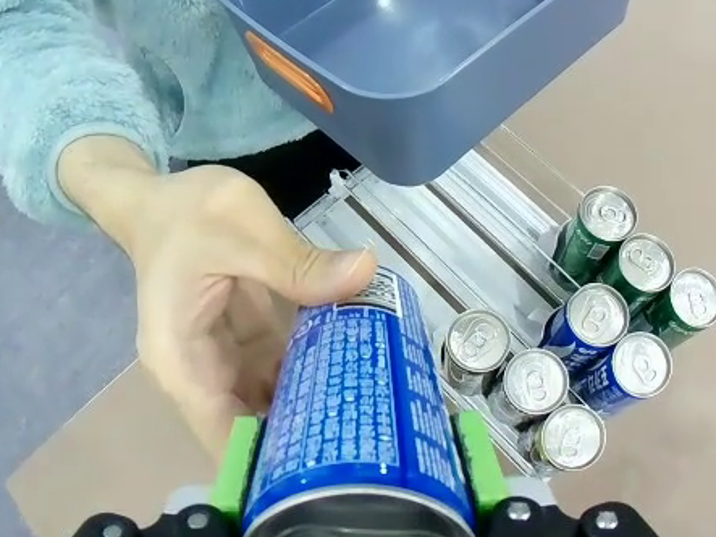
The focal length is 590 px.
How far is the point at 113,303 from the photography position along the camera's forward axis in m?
1.60

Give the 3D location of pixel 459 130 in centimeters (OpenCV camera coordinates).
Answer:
(5.9, -8.0, 32.7)

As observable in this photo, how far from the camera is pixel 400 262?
0.61 m

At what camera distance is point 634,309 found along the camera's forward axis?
1.537 ft

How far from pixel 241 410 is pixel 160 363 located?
3.1 cm

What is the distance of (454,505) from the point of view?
102 millimetres

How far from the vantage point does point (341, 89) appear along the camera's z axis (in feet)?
0.96

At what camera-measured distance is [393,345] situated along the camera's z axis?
5.89 inches

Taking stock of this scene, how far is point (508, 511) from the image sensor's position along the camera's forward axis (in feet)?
0.34

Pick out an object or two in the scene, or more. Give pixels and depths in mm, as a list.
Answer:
- blue-and-white can (359,427): 114 mm

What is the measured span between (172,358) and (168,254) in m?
0.04

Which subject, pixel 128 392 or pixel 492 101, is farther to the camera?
pixel 128 392

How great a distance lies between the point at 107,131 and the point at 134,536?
0.23 m

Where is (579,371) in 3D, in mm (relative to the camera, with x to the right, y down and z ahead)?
(197, 92, 487)

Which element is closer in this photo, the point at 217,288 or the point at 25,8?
the point at 217,288

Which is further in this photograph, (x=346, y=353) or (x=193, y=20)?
(x=193, y=20)

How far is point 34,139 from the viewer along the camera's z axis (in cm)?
26.2

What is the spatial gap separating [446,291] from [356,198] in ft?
0.48
